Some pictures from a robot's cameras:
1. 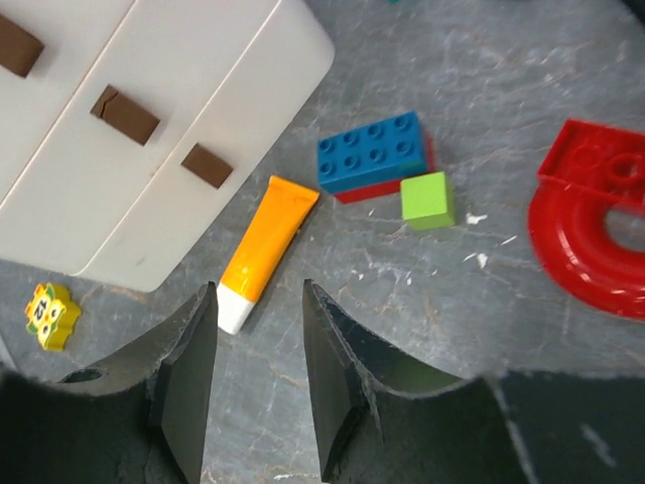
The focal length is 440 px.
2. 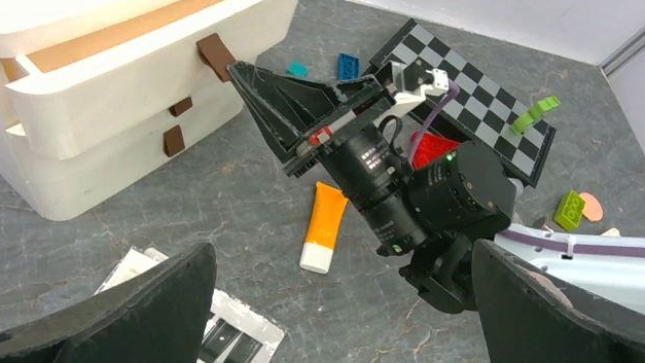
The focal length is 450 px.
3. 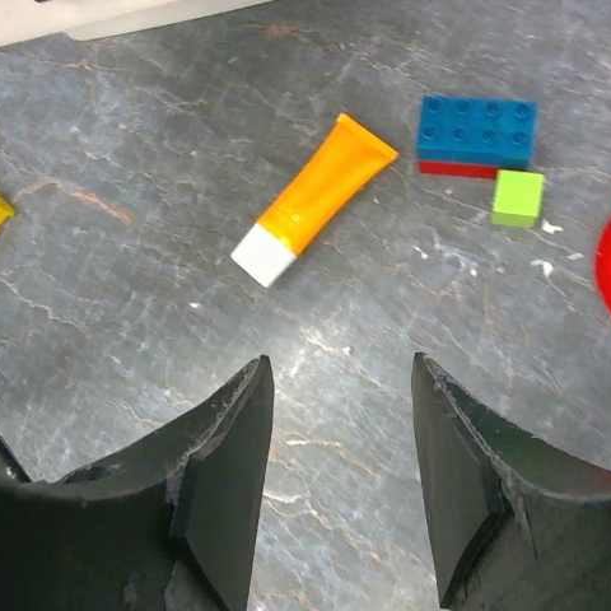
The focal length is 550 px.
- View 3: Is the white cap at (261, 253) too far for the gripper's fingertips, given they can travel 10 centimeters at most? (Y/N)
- Y
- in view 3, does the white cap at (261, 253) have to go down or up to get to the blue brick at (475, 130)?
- up
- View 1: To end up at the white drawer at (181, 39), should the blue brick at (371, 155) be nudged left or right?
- left
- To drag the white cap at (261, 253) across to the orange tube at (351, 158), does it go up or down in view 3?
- up
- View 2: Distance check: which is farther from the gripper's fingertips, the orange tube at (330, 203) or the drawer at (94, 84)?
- the orange tube
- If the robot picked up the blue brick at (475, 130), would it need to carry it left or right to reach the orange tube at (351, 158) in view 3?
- left
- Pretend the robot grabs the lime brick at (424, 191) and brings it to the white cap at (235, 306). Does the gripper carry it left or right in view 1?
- left
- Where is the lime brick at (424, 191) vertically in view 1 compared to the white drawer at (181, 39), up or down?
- down
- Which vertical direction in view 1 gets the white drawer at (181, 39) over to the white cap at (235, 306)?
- down
